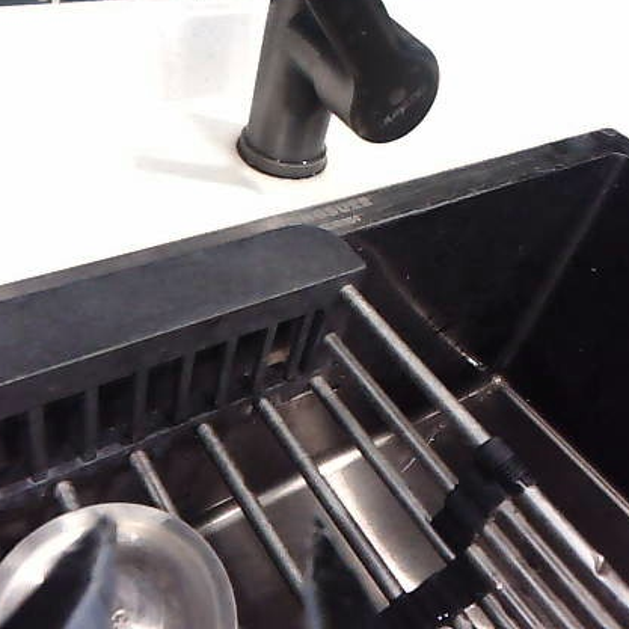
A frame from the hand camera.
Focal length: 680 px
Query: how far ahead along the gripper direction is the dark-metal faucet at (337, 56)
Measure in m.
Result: About 0.211 metres along the axis.
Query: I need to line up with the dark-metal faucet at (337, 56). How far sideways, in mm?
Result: Estimate: 30 millimetres to the right.
